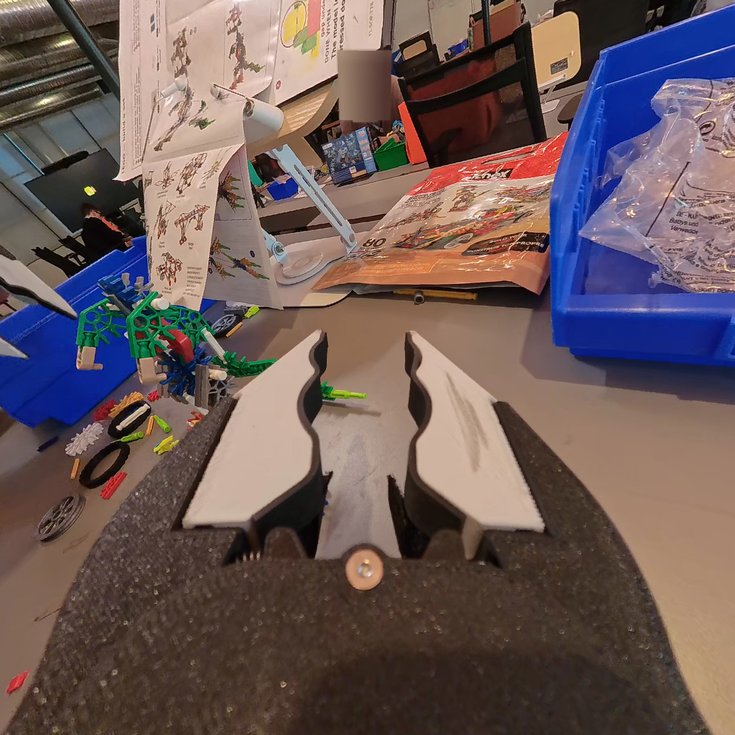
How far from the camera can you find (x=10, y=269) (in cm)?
28.0

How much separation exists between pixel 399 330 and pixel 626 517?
0.193 meters

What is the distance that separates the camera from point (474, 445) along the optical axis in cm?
7.9

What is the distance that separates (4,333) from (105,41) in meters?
6.291

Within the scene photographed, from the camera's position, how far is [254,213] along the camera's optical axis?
0.282m

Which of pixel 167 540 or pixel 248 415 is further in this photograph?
pixel 248 415

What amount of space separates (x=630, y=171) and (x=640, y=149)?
91 millimetres

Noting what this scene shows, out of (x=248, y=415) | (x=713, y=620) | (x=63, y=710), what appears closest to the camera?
(x=63, y=710)

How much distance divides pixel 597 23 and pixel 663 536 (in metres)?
2.701

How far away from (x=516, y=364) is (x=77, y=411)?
1.586ft

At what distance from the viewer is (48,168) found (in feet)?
15.612

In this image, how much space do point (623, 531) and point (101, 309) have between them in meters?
0.311

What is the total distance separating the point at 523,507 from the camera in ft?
0.214

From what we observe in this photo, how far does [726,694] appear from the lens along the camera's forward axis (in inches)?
3.80

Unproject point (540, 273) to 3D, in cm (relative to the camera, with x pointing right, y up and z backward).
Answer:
(13.2, 7.2, -24.2)

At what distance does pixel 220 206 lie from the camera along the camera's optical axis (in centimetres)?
30.3

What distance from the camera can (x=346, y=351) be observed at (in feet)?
0.940

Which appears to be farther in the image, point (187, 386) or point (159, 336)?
point (187, 386)

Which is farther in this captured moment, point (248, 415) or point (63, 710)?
point (248, 415)

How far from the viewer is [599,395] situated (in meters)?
0.175

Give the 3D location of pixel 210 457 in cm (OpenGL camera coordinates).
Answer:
(-3.8, -2.2, -7.5)

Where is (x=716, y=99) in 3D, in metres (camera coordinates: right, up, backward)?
(0.220, 0.169, -0.200)

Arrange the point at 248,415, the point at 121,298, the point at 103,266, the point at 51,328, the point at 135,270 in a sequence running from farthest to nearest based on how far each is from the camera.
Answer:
the point at 103,266, the point at 135,270, the point at 51,328, the point at 121,298, the point at 248,415
